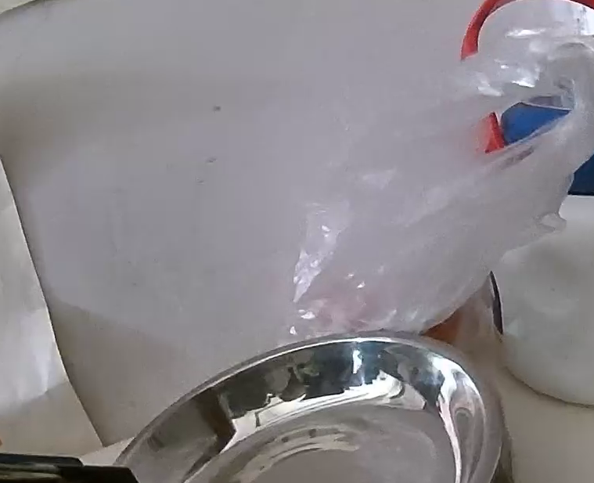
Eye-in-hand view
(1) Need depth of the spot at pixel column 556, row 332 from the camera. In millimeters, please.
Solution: 225
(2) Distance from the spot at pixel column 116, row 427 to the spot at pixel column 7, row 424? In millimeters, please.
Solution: 67
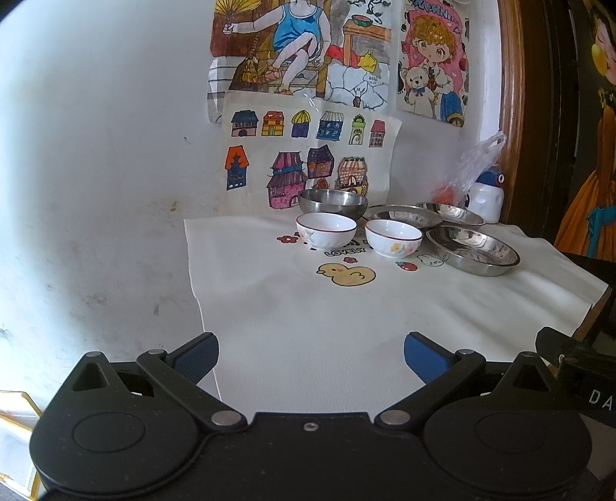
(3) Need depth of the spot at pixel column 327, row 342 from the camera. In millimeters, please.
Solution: 239
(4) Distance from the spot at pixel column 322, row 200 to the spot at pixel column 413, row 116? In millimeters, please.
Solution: 320
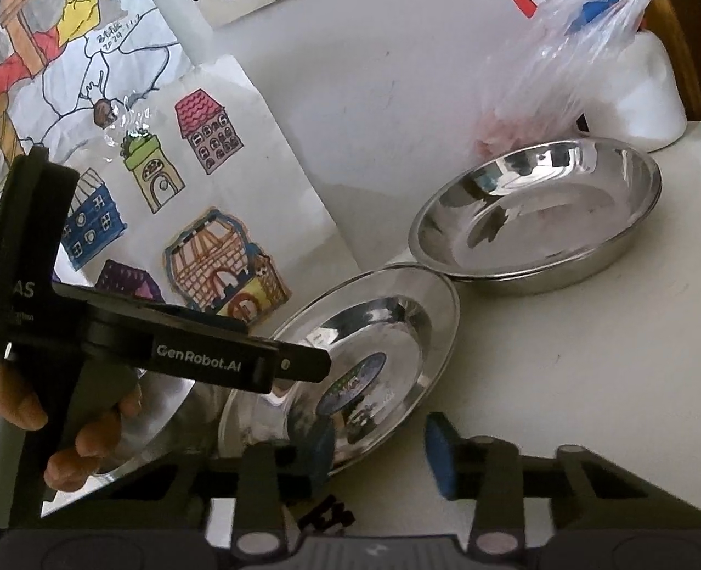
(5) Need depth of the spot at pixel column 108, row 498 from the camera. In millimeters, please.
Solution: 60
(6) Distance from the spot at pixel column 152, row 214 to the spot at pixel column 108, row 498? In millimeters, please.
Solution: 267
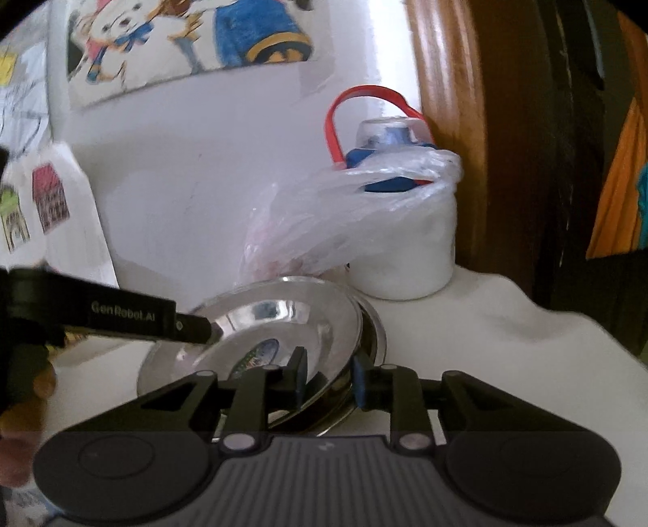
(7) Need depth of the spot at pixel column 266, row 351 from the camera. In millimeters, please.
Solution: 194
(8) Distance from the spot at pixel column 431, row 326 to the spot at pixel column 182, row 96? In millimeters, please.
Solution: 303
